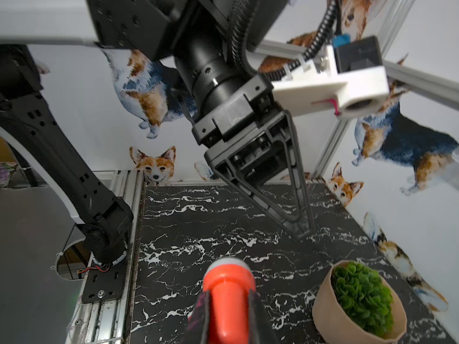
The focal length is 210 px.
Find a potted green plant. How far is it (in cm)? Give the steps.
Position in the image: (358, 310)
Edge pixels: (323, 337), (388, 284)
Size in the image = √((388 − 323)² + (337 − 284)²) = 84 px
Real size ≈ 16.1 cm
Depth = focal length × real size / size in the image = 210 × 16.1 / 84 = 40.3 cm
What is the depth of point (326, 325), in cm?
39.3
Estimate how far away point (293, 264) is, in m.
0.543
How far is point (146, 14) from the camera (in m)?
0.159
